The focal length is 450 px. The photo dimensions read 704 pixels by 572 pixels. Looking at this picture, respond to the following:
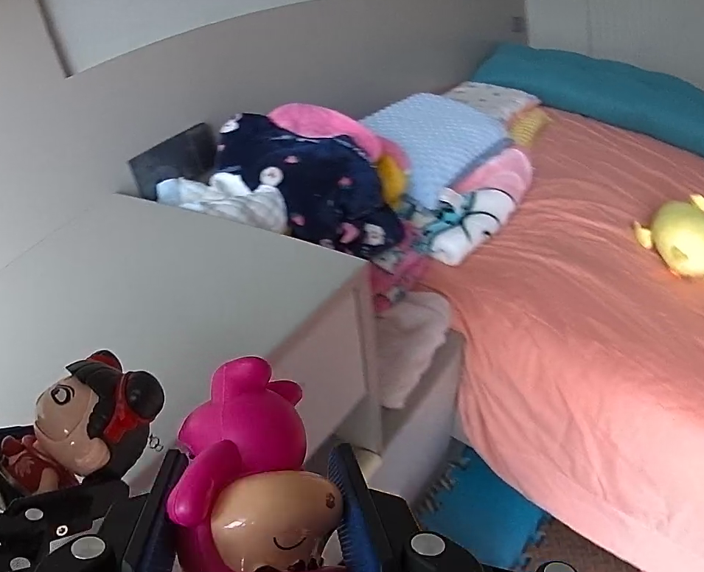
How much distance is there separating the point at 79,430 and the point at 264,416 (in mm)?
96

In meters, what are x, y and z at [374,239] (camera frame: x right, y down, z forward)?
(0.036, -0.071, 0.687)

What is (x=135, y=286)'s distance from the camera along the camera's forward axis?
0.43 m

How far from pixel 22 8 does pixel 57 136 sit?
222 mm

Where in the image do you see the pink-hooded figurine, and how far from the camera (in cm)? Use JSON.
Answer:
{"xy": [258, 500], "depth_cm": 8.2}

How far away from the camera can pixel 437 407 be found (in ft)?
2.50

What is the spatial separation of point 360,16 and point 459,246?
686 mm

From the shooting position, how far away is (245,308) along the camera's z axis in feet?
1.26

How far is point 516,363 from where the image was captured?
0.73m

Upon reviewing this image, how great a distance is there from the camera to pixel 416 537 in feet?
0.25

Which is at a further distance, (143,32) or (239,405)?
(143,32)

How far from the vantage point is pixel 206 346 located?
35.0cm

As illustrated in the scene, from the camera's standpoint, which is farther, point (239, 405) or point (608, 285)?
point (608, 285)

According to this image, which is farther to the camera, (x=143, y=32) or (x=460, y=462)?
(x=460, y=462)

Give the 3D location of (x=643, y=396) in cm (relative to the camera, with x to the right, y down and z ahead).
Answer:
(48.0, 15.2, 60.3)

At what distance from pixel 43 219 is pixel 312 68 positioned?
2.197 feet

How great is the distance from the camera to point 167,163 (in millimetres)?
728

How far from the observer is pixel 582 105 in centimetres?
146.9
